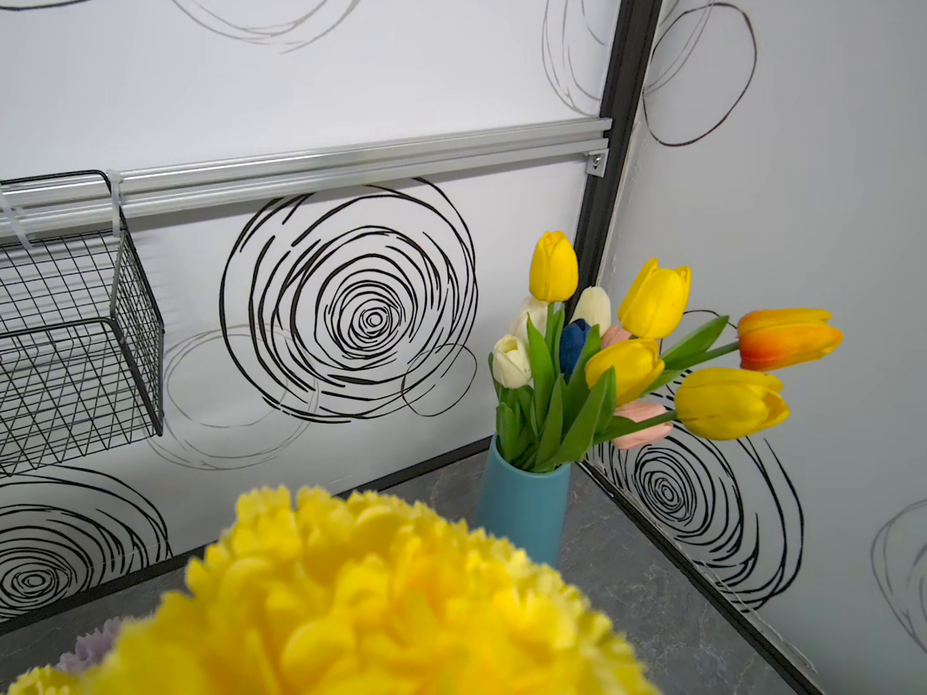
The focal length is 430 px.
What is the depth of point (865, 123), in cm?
33.4
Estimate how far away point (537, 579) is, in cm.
8.8
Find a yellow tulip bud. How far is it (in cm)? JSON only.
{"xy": [730, 404], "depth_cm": 19.5}
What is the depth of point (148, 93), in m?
0.341
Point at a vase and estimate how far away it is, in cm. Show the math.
Location: (520, 508)
Edges: (481, 490), (564, 512)
Apparent size = sqrt((564 - 481)**2 + (512 - 490)**2) = 86 px
Physical size ~ 7.7 cm
Depth = focal length * physical size / apparent size = 430 * 7.7 / 86 = 38.5 cm
